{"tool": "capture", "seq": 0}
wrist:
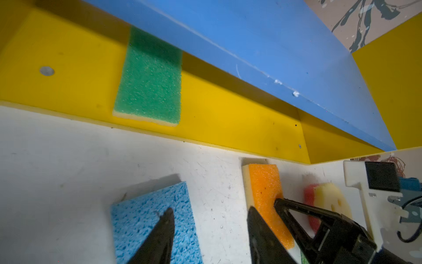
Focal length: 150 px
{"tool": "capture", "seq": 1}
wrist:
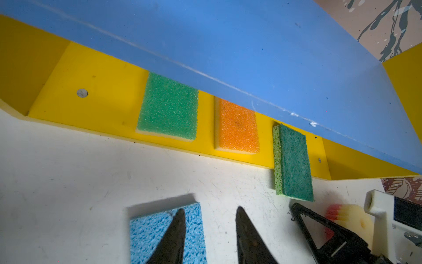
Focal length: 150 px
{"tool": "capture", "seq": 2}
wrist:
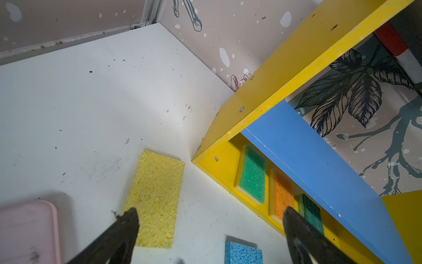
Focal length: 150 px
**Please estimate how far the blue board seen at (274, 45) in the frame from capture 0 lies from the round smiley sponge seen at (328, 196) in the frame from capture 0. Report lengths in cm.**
Somewhere around 31.3 centimeters.

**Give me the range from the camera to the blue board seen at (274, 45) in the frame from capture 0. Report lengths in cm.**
Around 11.6 centimeters.

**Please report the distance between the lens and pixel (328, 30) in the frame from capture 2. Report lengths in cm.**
Roughly 15.5 centimeters.

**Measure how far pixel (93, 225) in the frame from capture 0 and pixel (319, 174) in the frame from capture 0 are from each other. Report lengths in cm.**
The distance is about 44.8 centimeters.

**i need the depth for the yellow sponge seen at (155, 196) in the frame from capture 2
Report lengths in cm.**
I'd estimate 22.0 centimeters.

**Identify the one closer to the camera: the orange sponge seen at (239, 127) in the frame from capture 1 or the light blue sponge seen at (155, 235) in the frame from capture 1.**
The light blue sponge sits closer.

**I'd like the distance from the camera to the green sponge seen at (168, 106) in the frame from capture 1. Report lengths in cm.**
The green sponge seen at (168, 106) in the frame from capture 1 sits about 18.2 centimeters away.

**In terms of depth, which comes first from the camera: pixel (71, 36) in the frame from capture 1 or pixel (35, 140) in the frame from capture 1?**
It looks like pixel (71, 36) in the frame from capture 1 is nearer.

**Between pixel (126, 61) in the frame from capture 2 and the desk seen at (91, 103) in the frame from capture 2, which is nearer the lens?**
The desk seen at (91, 103) in the frame from capture 2 is the nearer one.

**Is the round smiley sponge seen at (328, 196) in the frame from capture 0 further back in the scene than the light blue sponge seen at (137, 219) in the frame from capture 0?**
Yes

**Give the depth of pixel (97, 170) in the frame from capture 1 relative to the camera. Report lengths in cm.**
It's 15.8 centimeters away.

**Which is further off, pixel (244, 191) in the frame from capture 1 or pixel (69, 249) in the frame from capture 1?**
I'd go with pixel (244, 191) in the frame from capture 1.

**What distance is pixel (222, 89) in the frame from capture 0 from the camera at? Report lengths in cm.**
Close to 26.5 centimeters.

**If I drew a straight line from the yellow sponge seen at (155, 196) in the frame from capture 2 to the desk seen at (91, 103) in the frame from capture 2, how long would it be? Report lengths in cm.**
18.0 centimeters or so.

